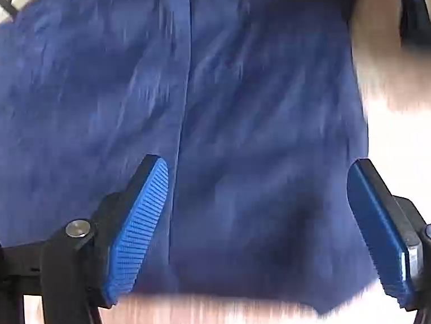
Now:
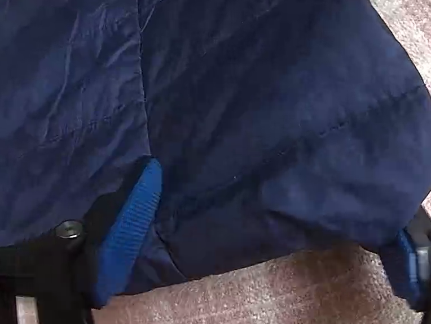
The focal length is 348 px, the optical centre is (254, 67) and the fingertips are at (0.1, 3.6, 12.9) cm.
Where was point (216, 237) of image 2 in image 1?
[217, 266]
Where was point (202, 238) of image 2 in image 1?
[205, 262]
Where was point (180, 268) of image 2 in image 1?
[183, 281]
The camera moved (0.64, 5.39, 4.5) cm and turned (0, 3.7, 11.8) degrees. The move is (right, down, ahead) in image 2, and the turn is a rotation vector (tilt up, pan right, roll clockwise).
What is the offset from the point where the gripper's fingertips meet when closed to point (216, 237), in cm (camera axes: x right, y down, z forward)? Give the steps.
Same point in image 1: (217, 266)
Lens distortion: too large to triangulate
Estimated depth ≈ 11.1 cm
Right of the camera ≈ -1.3 cm
Down from the camera ≈ 5.9 cm
From the fingertips = (right, down, depth) - fingertips = (-1.3, 5.9, 11.1) - (0.1, 3.6, 12.9) = (-1.4, 2.3, -1.8) cm
Between the fingers? maybe
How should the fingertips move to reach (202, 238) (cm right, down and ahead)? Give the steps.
Same point in image 1: (205, 262)
Lens distortion: too large to triangulate
Estimated depth ≈ 11.4 cm
Right of the camera ≈ -1.9 cm
Down from the camera ≈ 6.2 cm
From the fingertips = (right, down, depth) - fingertips = (-1.9, 6.2, 11.4) - (0.1, 3.6, 12.9) = (-2.0, 2.6, -1.5) cm
Between the fingers? no
